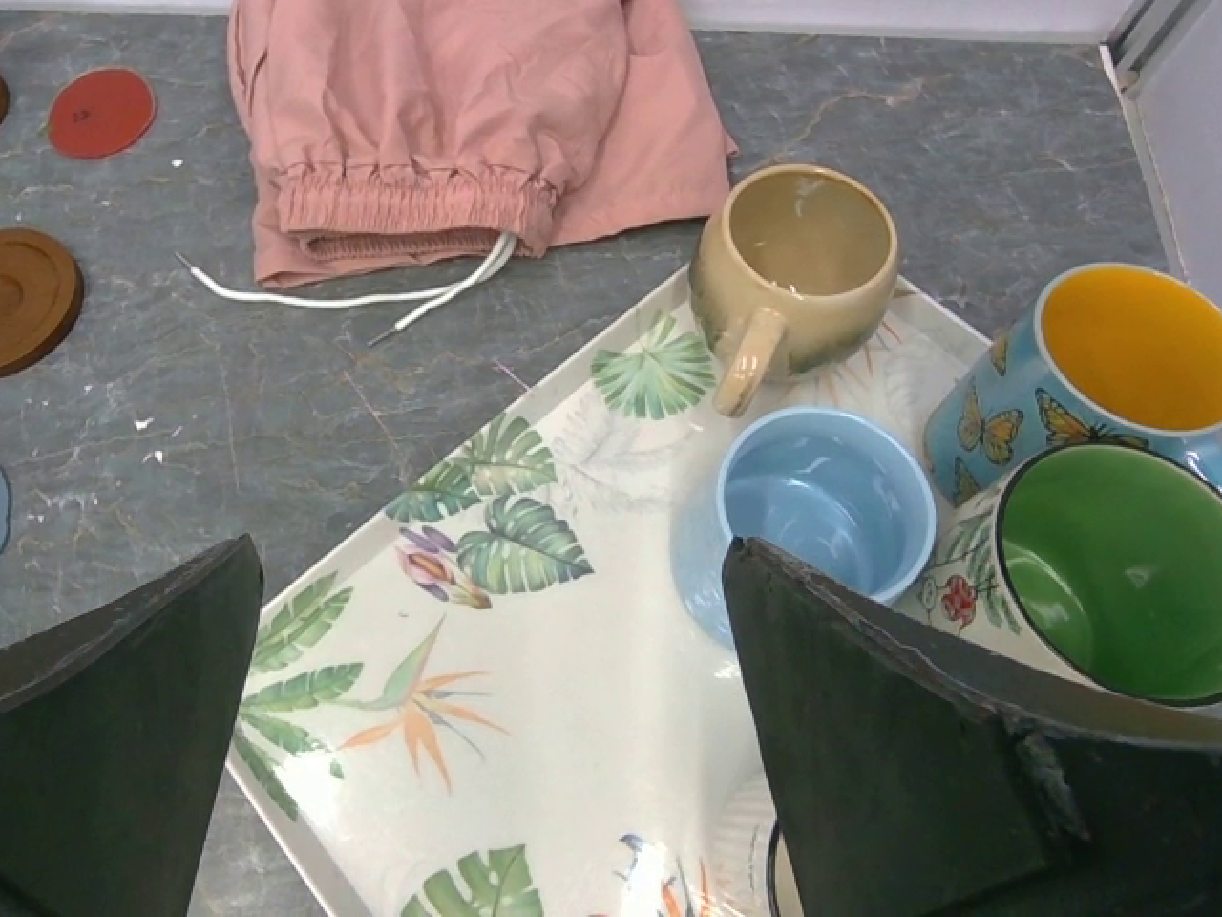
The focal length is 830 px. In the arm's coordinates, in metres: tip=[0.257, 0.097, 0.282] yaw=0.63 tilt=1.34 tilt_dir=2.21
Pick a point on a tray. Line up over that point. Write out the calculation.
Tray: at (493, 759)
Spot straight below the gripper: (529, 742)
Gap right in the picture ≈ -0.018 m
Gap up in the picture ≈ -0.007 m
Picture right, in the arm's axes = (cos(yaw), sin(yaw)) = (cos(0.63), sin(0.63)) = (0.808, 0.589)
Picture up, in the arm's axes = (-sin(yaw), cos(yaw)) = (-0.589, 0.808)
Move = gap right * picture right + gap up * picture up = -0.018 * (0.808, 0.589) + (-0.007) * (-0.589, 0.808) = (-0.010, -0.016) m
Goal = tip + move = (0.257, 0.097) + (-0.010, -0.016) = (0.247, 0.081) m
Length of the move = sqrt((-0.010)^2 + (-0.016)^2) = 0.019 m
Already lined up (within 0.02 m)? 0.019 < 0.02, so yes
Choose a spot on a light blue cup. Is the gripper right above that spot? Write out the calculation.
Light blue cup: at (820, 486)
Spot straight below the gripper: (529, 742)
Gap right in the picture ≈ 0.149 m
Gap up in the picture ≈ 0.119 m
Picture right, in the arm's axes = (cos(yaw), sin(yaw)) = (cos(0.63), sin(0.63)) = (0.808, 0.589)
Picture up, in the arm's axes = (-sin(yaw), cos(yaw)) = (-0.589, 0.808)
Move = gap right * picture right + gap up * picture up = 0.149 * (0.808, 0.589) + 0.119 * (-0.589, 0.808) = (0.050, 0.184) m
Goal = tip + move = (0.257, 0.097) + (0.050, 0.184) = (0.307, 0.281) m
Length of the move = sqrt(0.050^2 + 0.184^2) = 0.191 m
Lined up (within 0.02 m)? 0.191 >= 0.02, so no
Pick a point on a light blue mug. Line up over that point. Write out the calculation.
Light blue mug: at (1117, 367)
Spot straight below the gripper: (529, 742)
Gap right in the picture ≈ 0.273 m
Gap up in the picture ≈ 0.150 m
Picture right, in the arm's axes = (cos(yaw), sin(yaw)) = (cos(0.63), sin(0.63)) = (0.808, 0.589)
Picture up, in the arm's axes = (-sin(yaw), cos(yaw)) = (-0.589, 0.808)
Move = gap right * picture right + gap up * picture up = 0.273 * (0.808, 0.589) + 0.150 * (-0.589, 0.808) = (0.132, 0.282) m
Goal = tip + move = (0.257, 0.097) + (0.132, 0.282) = (0.389, 0.379) m
Length of the move = sqrt(0.132^2 + 0.282^2) = 0.311 m
Already lined up (within 0.02 m)? 0.311 >= 0.02, so no
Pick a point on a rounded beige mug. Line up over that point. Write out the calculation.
Rounded beige mug: at (797, 262)
Spot straight below the gripper: (529, 742)
Gap right in the picture ≈ 0.152 m
Gap up in the picture ≈ 0.243 m
Picture right, in the arm's axes = (cos(yaw), sin(yaw)) = (cos(0.63), sin(0.63)) = (0.808, 0.589)
Picture up, in the arm's axes = (-sin(yaw), cos(yaw)) = (-0.589, 0.808)
Move = gap right * picture right + gap up * picture up = 0.152 * (0.808, 0.589) + 0.243 * (-0.589, 0.808) = (-0.020, 0.286) m
Goal = tip + move = (0.257, 0.097) + (-0.020, 0.286) = (0.237, 0.383) m
Length of the move = sqrt((-0.020)^2 + 0.286^2) = 0.287 m
Already lined up (within 0.02 m)? 0.287 >= 0.02, so no
